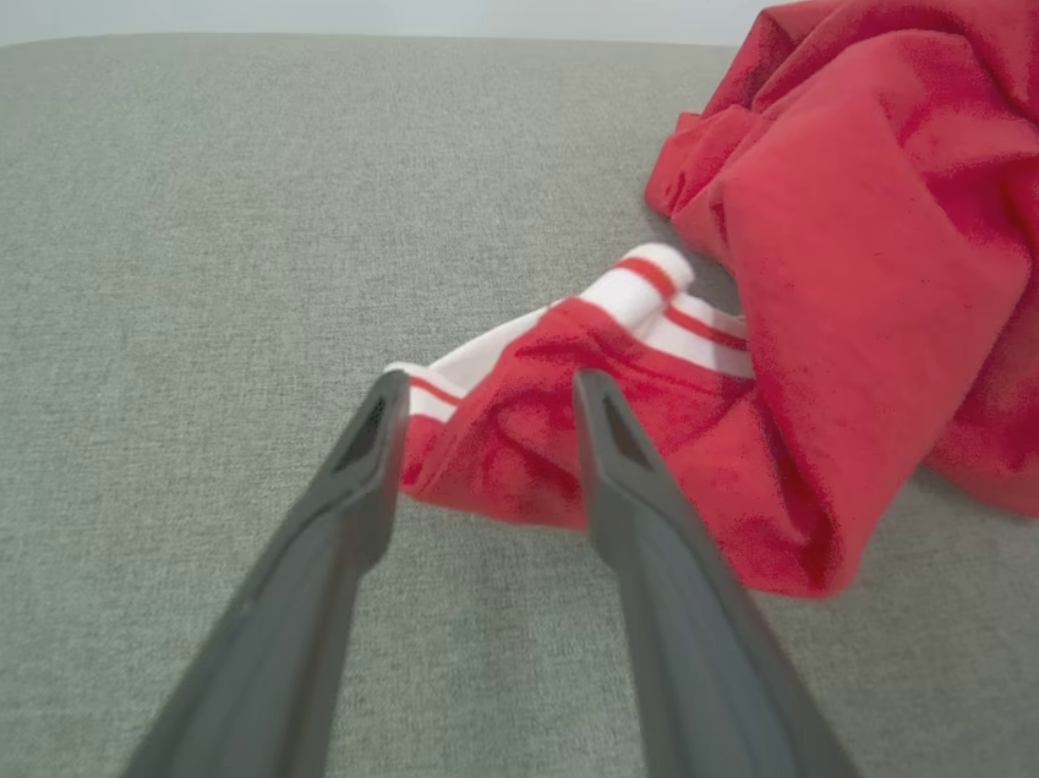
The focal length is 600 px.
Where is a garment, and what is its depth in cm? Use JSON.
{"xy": [938, 173], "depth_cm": 13.3}
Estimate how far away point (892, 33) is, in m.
0.14
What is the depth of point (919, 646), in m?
0.15
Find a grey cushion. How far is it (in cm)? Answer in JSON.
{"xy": [67, 299], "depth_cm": 19.6}
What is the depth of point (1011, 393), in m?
0.15
